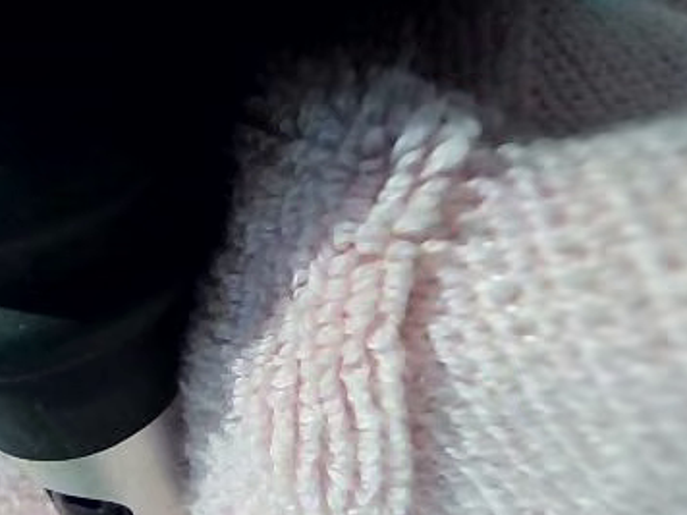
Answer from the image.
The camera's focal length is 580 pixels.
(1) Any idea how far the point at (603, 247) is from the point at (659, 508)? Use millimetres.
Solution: 36
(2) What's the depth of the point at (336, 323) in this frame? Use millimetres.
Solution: 73
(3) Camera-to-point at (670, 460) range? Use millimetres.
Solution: 78
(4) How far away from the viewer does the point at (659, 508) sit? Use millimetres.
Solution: 82
